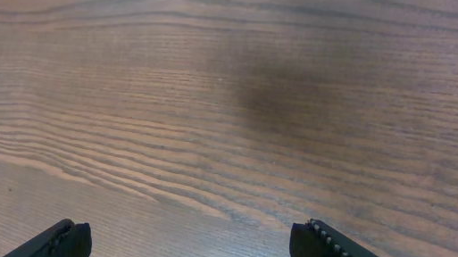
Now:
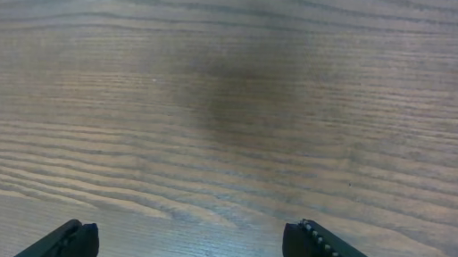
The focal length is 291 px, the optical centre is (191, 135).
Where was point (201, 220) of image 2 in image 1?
[260, 225]
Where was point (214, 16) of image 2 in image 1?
[286, 17]
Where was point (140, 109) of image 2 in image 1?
[205, 108]
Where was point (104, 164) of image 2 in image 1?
[167, 159]
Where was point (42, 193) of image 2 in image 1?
[107, 181]
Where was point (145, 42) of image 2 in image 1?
[214, 41]
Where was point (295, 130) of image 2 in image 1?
[370, 140]
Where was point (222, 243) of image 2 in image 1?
[281, 250]
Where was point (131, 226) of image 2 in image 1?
[189, 222]
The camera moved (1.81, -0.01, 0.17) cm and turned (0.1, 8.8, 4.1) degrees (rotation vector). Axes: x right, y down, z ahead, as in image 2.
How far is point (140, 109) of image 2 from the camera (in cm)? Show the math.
Match in image 1: (205, 108)
Lens distortion: small
Without the rotation = (205, 108) rotated by (-0.1, -8.8, -4.1) degrees = (158, 109)
Shift in x = 158 - 140 = 18 px
Pixels from centre = 158 - 191 = -33 px
Depth = (focal length * move right - pixels from centre * move ahead) / shift = (291 * 1.81 - (-33) * 0.17) / 18 = (526.71 - (-5.61)) / 18 = 532.32 / 18 = 29.6 cm
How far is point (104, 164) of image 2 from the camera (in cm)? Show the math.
Match in image 1: (167, 159)
Lens distortion: small
Without the rotation = (167, 159) rotated by (-0.1, -8.8, -4.1) degrees = (123, 163)
Shift in x = 123 - 104 = 19 px
Pixels from centre = 123 - 191 = -68 px
Depth = (focal length * move right - pixels from centre * move ahead) / shift = (291 * 1.81 - (-68) * 0.17) / 19 = (526.71 - (-11.56)) / 19 = 538.27 / 19 = 28.3 cm
